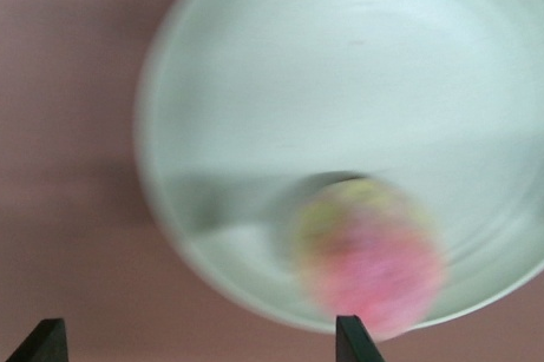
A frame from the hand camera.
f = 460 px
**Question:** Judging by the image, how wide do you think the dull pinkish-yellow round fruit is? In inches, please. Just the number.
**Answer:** 3.1

